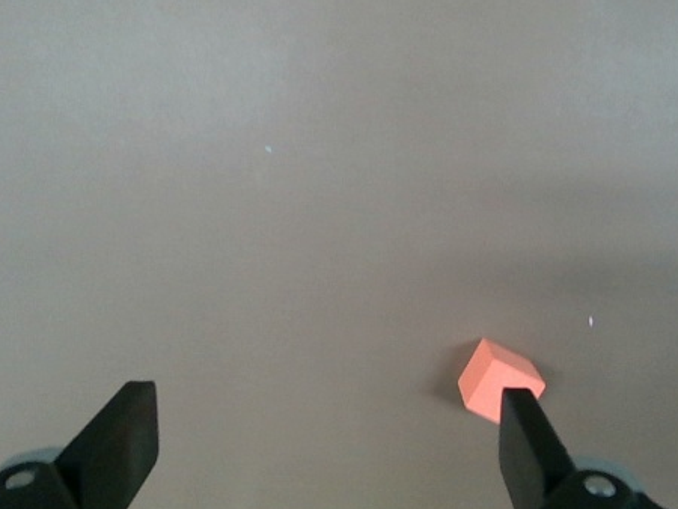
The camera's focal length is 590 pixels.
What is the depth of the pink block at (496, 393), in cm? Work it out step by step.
True size ≈ 7.3 cm
Edge pixels: (485, 416), (516, 354)
Size in pixels = √((516 − 485)² + (416 − 354)²) = 69 px
Depth = focal length × true size ÷ size in pixels = 590 × 7.3 ÷ 69 = 62.4 cm
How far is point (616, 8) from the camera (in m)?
0.601
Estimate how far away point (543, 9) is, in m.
0.602
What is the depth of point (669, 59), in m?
0.608
